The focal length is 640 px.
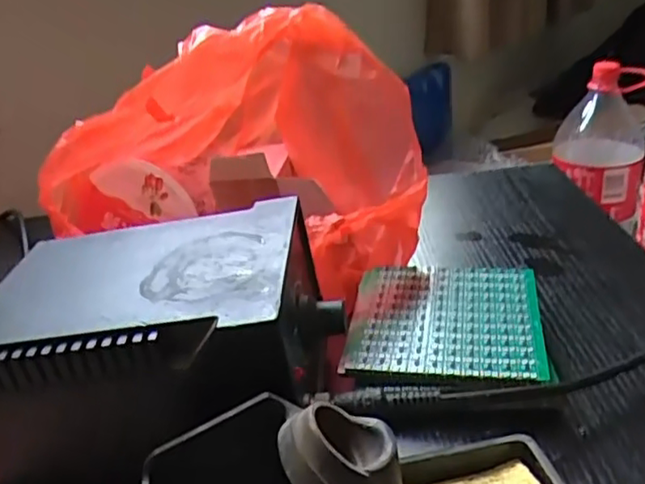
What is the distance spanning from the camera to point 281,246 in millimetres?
271

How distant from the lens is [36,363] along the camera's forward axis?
24.2 centimetres

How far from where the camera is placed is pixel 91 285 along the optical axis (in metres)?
0.272

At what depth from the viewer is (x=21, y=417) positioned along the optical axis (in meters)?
0.249

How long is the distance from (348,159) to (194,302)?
1.108 feet

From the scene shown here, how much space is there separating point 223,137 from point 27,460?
0.309 meters

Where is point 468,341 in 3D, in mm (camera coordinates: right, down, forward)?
(74, 50, 323)

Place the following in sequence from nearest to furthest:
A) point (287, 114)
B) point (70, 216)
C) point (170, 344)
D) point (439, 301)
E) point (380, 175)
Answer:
point (170, 344)
point (439, 301)
point (70, 216)
point (287, 114)
point (380, 175)

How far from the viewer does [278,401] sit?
0.721 ft

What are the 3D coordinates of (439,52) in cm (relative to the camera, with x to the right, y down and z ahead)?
(17.8, -28.8, 97.4)

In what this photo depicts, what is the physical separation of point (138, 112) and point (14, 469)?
200 millimetres

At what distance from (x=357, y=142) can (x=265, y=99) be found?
0.366ft

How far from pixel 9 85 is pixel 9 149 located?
0.080 m

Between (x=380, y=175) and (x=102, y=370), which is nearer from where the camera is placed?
(x=102, y=370)

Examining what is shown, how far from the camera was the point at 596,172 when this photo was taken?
0.755m

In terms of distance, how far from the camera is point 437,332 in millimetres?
330

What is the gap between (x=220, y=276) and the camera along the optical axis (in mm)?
259

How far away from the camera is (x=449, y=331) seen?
0.330m

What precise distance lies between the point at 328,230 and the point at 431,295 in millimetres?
69

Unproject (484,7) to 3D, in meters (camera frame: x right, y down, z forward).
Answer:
(0.238, -0.345, 0.944)

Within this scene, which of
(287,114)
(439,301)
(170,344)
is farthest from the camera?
(287,114)

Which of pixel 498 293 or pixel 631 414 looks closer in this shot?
pixel 631 414

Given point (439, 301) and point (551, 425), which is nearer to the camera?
point (551, 425)
